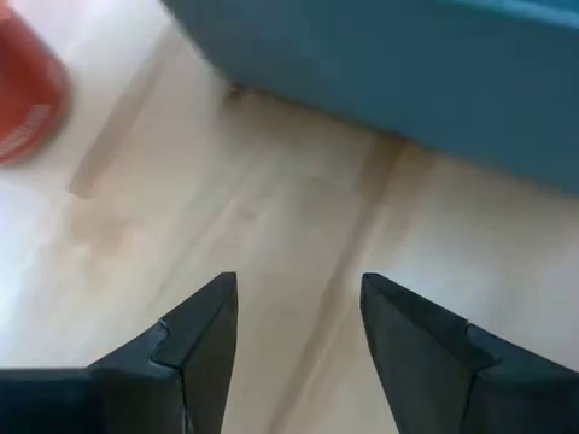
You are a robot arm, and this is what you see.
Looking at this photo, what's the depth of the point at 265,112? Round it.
~16 cm

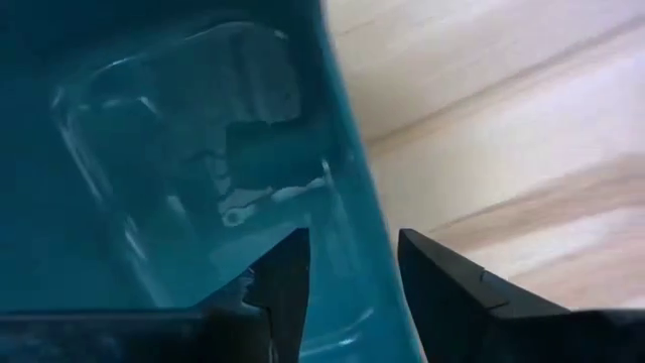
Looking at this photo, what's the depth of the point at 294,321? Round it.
~8 cm

